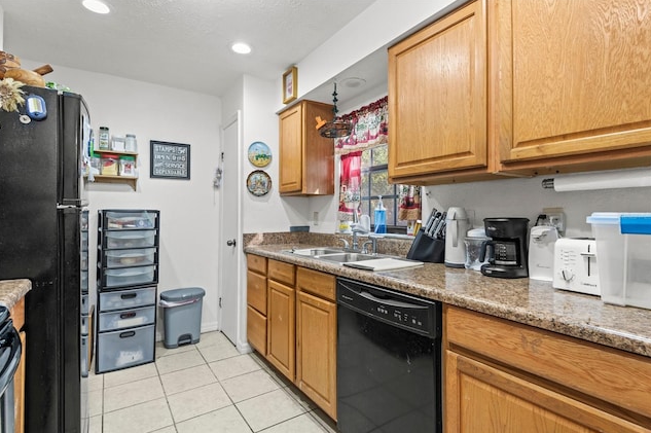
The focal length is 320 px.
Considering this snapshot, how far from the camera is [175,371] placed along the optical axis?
2553 millimetres

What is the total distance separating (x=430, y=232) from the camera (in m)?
1.95

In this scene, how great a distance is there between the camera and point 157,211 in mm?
2756

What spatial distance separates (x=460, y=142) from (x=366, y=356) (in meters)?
1.11

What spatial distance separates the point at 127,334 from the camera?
2.65 m

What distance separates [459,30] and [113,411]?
2900 mm

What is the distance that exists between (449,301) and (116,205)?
304 cm

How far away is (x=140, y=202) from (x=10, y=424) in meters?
2.31

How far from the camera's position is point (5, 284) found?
4.23ft

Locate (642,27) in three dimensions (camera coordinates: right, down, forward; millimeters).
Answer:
(990, -591, 1015)

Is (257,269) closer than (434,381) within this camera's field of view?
No

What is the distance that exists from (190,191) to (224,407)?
2.12m

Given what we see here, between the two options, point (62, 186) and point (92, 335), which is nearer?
point (62, 186)

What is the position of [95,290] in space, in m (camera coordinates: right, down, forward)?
(-2.03, 0.65, 2.86)

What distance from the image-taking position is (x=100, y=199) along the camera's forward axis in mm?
2948

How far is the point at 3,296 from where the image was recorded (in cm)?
111

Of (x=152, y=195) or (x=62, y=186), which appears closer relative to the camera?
(x=62, y=186)

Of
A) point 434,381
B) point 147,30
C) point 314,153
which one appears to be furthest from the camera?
point 314,153

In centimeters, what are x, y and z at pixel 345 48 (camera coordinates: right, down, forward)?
(13, -115, 223)

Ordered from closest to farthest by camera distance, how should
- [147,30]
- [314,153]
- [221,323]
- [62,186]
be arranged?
[62,186] < [147,30] < [314,153] < [221,323]

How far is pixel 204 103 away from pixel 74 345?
2.67 m

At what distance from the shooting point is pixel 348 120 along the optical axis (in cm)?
284

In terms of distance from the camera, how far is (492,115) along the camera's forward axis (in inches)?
56.1
